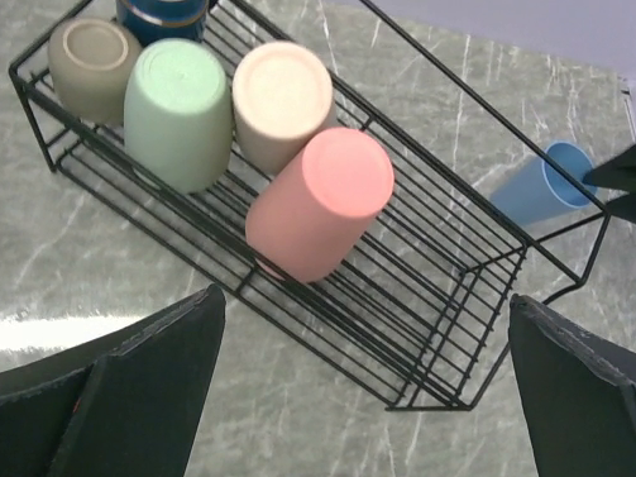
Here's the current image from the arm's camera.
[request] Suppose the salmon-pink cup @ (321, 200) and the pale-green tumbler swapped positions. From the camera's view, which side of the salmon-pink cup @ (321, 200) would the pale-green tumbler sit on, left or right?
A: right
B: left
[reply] A
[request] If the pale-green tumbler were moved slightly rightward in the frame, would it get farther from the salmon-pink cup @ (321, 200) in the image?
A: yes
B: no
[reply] B
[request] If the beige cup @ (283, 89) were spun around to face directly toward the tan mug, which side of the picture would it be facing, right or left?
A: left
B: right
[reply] A
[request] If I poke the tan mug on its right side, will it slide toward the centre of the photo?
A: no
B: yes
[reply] A
